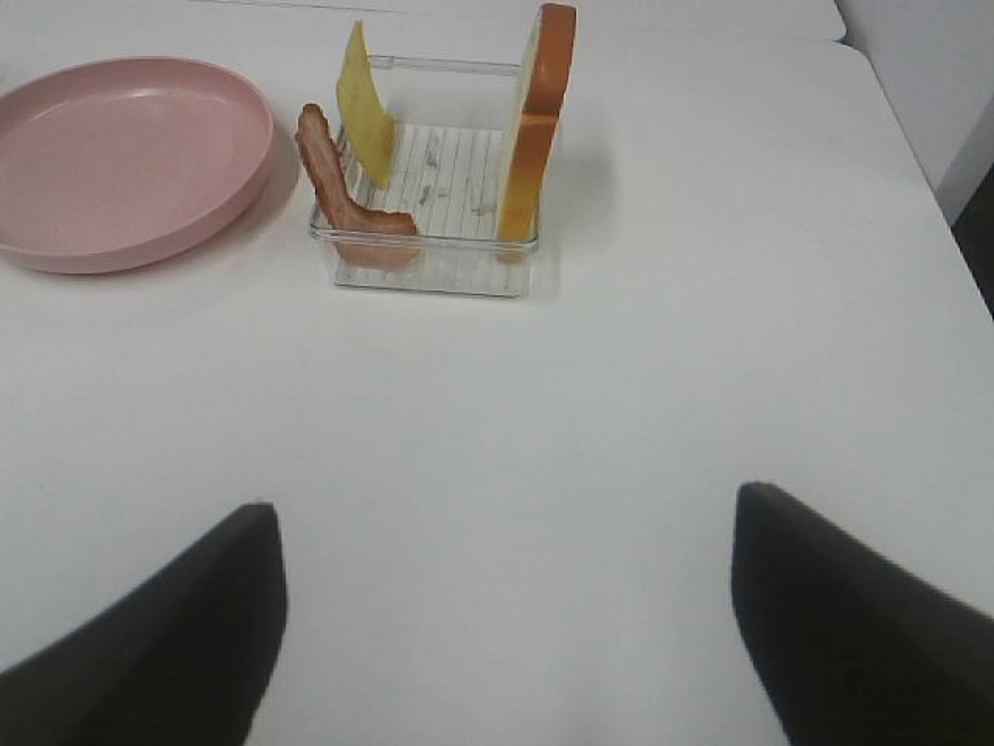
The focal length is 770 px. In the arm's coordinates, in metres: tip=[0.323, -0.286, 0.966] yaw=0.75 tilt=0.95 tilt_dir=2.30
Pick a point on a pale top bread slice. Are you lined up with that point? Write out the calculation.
Pale top bread slice: pixel (544, 78)
Spot straight below the gripper: (465, 745)
Gap right in the image ≈ 0.036 m
Gap up in the image ≈ 0.303 m
Image right, in the arm's axes = (cos(yaw), sin(yaw)) = (cos(0.75), sin(0.75)) = (0.732, 0.682)
Image up, in the arm's axes = (-sin(yaw), cos(yaw)) = (-0.682, 0.732)
Move = gap right * image right + gap up * image up = 0.036 * (0.732, 0.682) + 0.303 * (-0.682, 0.732) = (-0.180, 0.246) m
Target = tip + move = (0.323, -0.286) + (-0.180, 0.246) = (0.143, -0.040) m
Distance to move = sqrt((-0.180)^2 + 0.246^2) = 0.305 m
Lined up (within 0.02 m)? 0.305 >= 0.02, so no
